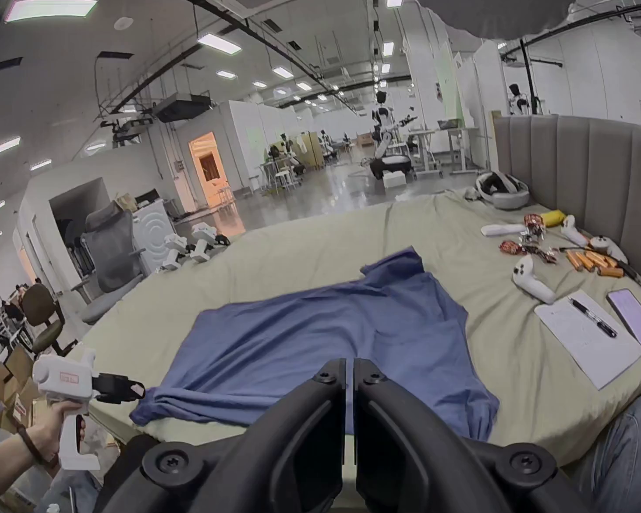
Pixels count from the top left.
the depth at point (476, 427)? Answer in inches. 8.8 in
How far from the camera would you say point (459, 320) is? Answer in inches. 15.5 in
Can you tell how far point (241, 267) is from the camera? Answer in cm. 93.3 cm
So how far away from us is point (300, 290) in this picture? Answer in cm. 66.2 cm
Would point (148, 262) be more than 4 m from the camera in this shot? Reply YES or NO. NO
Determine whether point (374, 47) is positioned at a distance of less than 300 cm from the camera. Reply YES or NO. NO
